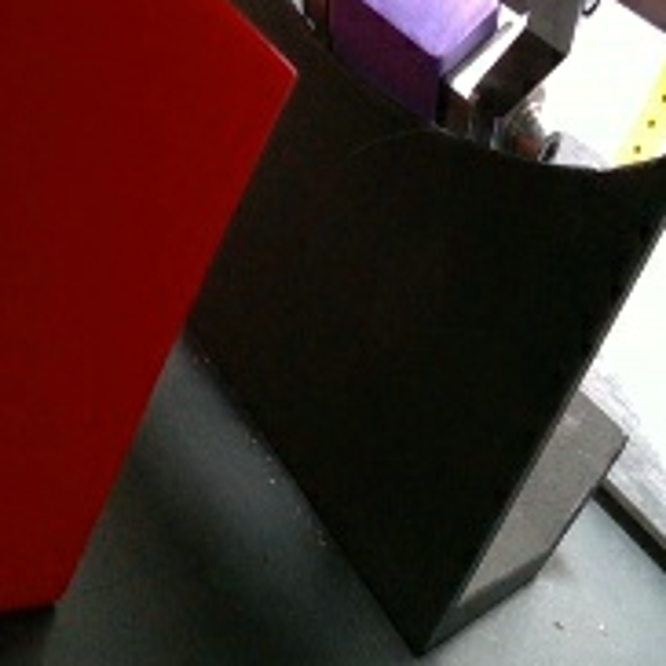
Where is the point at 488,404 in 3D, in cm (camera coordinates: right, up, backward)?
(2.6, -0.9, -9.5)

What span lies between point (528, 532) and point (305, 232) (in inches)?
3.29

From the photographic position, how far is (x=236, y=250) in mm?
132

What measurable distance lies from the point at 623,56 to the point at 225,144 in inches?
22.84

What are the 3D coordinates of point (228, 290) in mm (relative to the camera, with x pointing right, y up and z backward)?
(-23, 7, -132)

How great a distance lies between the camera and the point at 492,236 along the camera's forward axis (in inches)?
3.83

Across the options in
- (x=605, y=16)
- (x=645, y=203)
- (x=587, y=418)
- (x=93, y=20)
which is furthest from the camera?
(x=605, y=16)

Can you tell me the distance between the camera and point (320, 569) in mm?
97

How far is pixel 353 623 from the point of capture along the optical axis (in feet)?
0.30

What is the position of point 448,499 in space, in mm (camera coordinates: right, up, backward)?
(20, -21, -98)

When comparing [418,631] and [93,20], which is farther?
[418,631]

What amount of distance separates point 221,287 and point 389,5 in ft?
0.19

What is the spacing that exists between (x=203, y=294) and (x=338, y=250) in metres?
0.04

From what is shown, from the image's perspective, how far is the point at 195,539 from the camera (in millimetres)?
84

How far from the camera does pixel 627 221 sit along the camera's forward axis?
3.35 inches

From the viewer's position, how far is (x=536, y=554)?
0.14 meters

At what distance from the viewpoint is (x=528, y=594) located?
0.471 ft

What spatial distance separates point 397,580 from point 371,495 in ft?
0.04

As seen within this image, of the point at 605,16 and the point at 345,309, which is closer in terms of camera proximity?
the point at 345,309

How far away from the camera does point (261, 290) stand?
126mm

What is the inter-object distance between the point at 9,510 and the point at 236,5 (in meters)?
0.11

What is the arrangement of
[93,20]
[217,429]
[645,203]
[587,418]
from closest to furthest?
[93,20] < [645,203] < [217,429] < [587,418]

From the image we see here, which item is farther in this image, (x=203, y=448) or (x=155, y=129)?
(x=203, y=448)
